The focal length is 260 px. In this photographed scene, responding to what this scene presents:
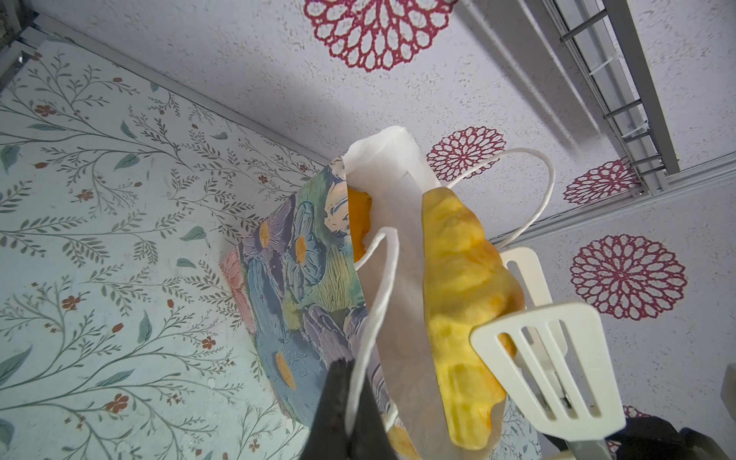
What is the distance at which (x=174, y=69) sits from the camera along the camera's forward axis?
0.403m

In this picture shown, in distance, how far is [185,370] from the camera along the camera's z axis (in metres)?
0.296

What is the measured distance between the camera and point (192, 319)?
0.316m

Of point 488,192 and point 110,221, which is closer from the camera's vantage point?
point 110,221

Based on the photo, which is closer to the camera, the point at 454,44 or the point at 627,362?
the point at 454,44

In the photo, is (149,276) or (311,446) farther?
(149,276)

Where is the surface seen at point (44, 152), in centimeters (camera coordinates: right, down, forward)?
(-33.7, -7.8, 28.4)

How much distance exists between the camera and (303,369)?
22.1cm

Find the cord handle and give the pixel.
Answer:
(382, 298)

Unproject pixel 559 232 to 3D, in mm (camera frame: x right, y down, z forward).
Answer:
(676, 14, 818)

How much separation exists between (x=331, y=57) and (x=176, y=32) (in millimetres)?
219

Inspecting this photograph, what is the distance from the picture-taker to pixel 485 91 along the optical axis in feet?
1.482

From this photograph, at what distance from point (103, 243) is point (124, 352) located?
115mm

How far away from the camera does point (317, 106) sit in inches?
18.53

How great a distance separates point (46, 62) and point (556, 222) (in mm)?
1174

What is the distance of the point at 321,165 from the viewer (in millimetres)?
531

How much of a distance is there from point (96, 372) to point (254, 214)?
243mm

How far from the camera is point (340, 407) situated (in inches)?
2.79

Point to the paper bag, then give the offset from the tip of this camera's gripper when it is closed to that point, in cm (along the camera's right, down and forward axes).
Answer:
[303, 279], offset (-3.0, -1.7, 8.6)
